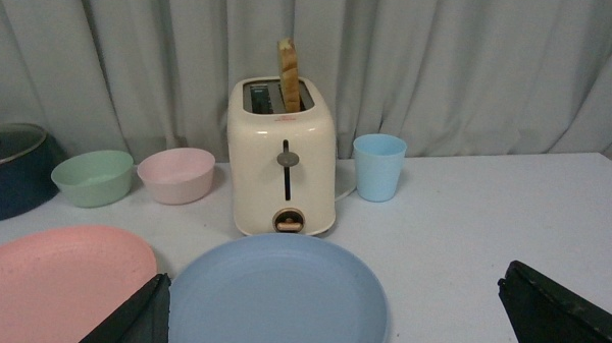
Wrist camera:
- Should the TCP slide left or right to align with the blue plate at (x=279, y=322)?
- Left
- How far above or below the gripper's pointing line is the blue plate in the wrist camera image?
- Down 257 mm
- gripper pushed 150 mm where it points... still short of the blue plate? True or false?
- True
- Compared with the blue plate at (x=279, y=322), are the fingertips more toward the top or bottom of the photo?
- Top
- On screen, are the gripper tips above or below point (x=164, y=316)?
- Above
